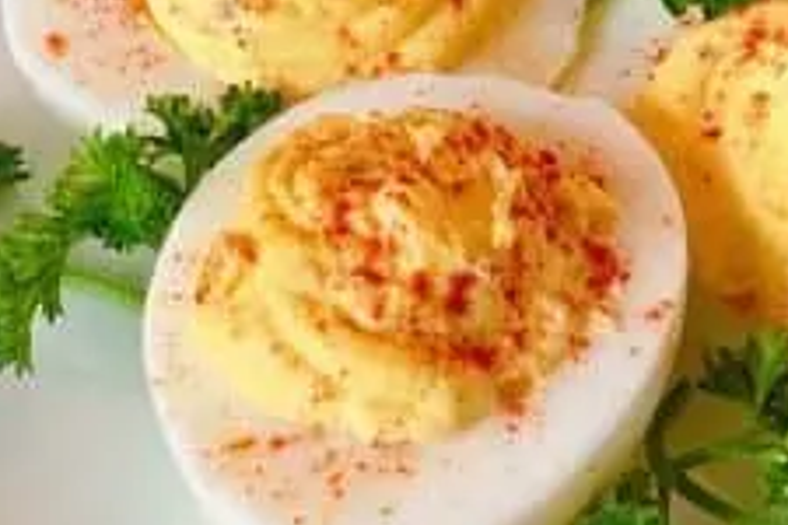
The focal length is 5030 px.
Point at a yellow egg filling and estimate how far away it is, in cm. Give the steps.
Pixel: (408, 274)
Edges: (190, 320), (618, 225)
Span in pixels = √((618 - 190)² + (320 - 225)²) = 438 px
Real span ≈ 3.9 cm
Distance = focal length · real span / span in pixels = 5030 · 3.9 / 438 = 44.8 cm
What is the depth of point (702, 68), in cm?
47.9
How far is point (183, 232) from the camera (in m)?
0.459
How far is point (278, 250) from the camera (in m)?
0.449
